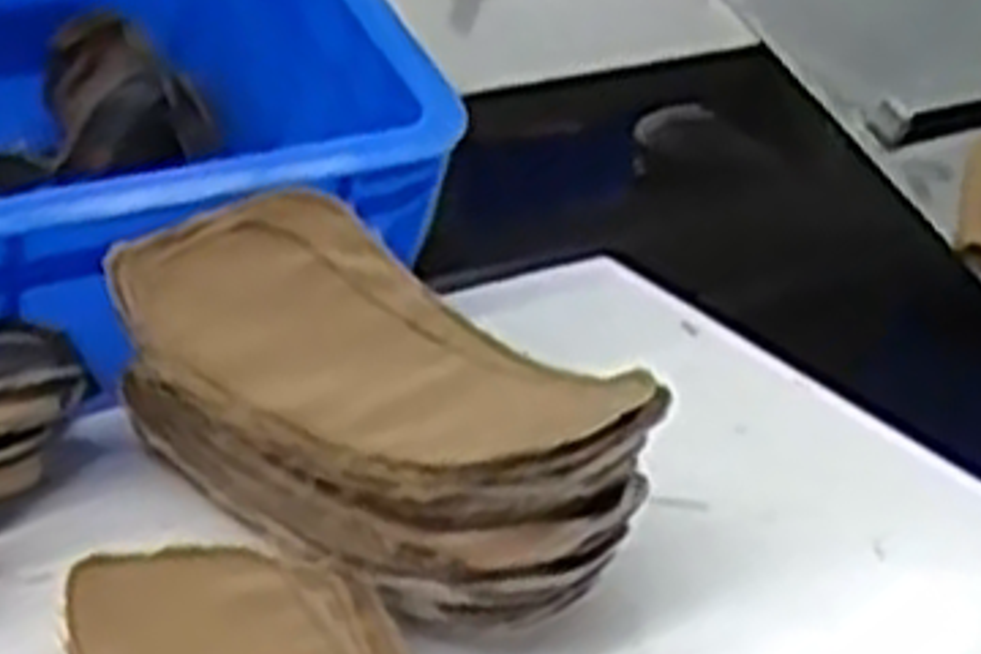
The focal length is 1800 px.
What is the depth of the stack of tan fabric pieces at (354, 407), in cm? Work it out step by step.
Opposite edges: (105, 255), (623, 542)
True size ~ 18.7 cm
Size in the image = sqrt((623 - 105)**2 + (542 - 255)**2) = 592 px
Depth = focal length * true size / size in the image = 1800 * 18.7 / 592 = 56.9 cm
